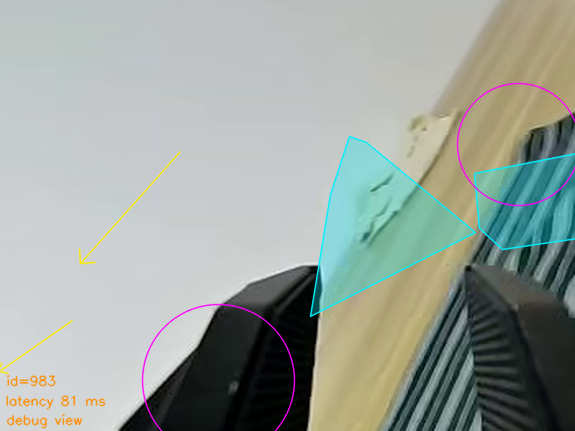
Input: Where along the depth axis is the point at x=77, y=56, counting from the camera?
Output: 67.0 centimetres
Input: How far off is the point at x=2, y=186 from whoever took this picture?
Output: 62.8 centimetres
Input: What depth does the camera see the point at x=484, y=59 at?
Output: 68.9 centimetres
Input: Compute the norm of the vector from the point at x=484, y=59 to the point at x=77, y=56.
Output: 53.9 centimetres
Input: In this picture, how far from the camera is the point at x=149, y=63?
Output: 69.1 centimetres
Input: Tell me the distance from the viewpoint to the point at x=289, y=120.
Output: 72.7 centimetres
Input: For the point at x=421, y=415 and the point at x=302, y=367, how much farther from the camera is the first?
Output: 23.2 centimetres
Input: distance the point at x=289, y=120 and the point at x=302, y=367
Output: 66.5 centimetres
